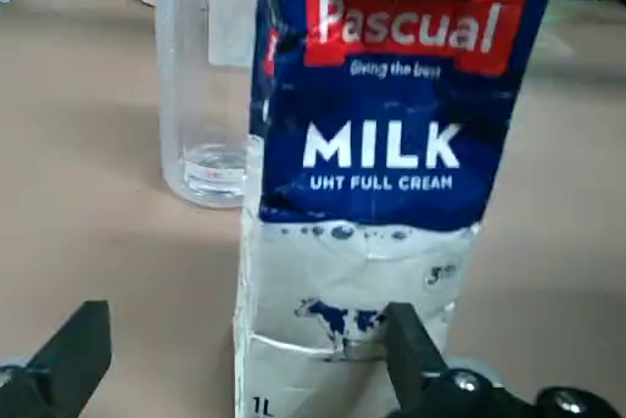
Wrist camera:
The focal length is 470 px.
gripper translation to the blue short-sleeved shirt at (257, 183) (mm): No blue short-sleeved shirt in this image
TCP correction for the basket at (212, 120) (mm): No basket visible
